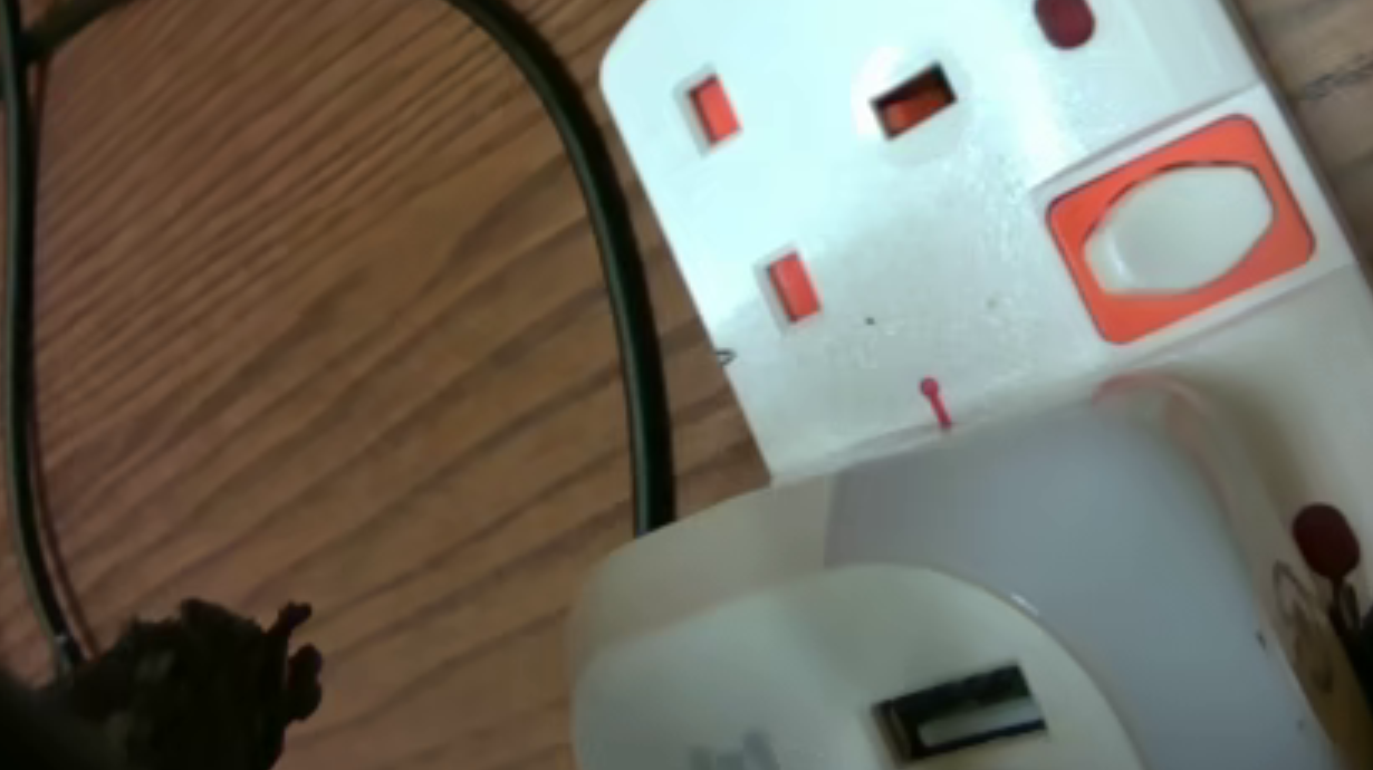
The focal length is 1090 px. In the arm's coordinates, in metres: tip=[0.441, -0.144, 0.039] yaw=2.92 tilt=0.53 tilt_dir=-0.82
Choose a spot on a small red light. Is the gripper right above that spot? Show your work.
Small red light: pixel (1059, 8)
Going straight down, the gripper lands at: (812, 668)
Error right in the image ≈ 0.012 m
Error up in the image ≈ 0.059 m
Image right, in the arm's axes = (cos(yaw), sin(yaw)) = (cos(2.92), sin(2.92)) = (-0.976, 0.220)
Image up, in the arm's axes = (-sin(yaw), cos(yaw)) = (-0.220, -0.976)
Move = error right · image right + error up · image up = 0.012 · (-0.976, 0.220) + 0.059 · (-0.220, -0.976) = (-0.025, -0.055) m
Target = tip + move = (0.441, -0.144) + (-0.025, -0.055) = (0.416, -0.199) m
Distance to move = √((-0.025)² + (-0.055)²) = 0.060 m
Lined up (within 0.02 m)? 0.060 ≥ 0.02, so no
